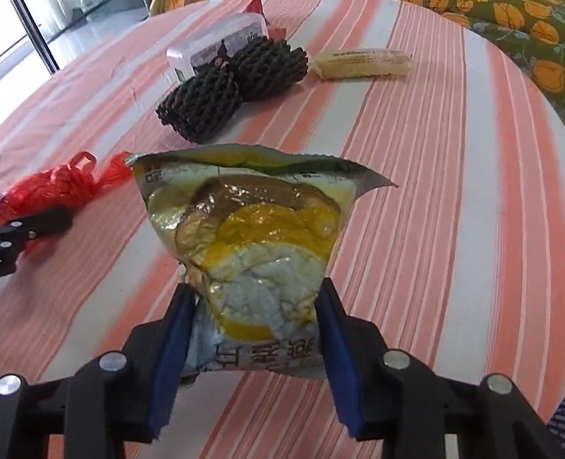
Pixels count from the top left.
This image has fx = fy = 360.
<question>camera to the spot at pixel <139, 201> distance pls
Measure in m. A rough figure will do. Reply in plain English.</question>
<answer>In this image, the depth of the spot at pixel <139, 201> is roughly 0.24 m.</answer>
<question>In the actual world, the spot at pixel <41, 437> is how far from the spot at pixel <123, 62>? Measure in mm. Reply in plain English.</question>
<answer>The estimated distance from the spot at pixel <123, 62> to the spot at pixel <41, 437> is 459 mm.</answer>
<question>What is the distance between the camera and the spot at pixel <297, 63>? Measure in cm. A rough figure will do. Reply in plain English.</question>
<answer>The distance from the camera to the spot at pixel <297, 63> is 27 cm.</answer>
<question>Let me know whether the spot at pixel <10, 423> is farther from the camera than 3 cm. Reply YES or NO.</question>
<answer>YES</answer>
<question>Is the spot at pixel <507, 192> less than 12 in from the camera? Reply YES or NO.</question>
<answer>YES</answer>
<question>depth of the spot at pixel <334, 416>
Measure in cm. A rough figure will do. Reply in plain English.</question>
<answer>The spot at pixel <334, 416> appears at a camera distance of 15 cm.</answer>
